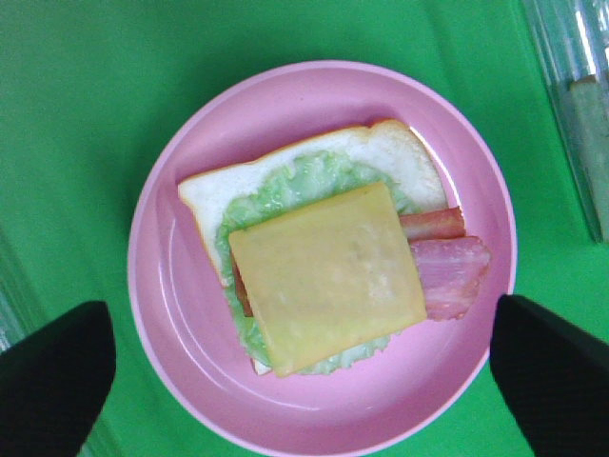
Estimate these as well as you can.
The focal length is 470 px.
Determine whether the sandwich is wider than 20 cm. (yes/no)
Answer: no
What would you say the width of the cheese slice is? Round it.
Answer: approximately 9 cm
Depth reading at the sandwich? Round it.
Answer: approximately 24 cm
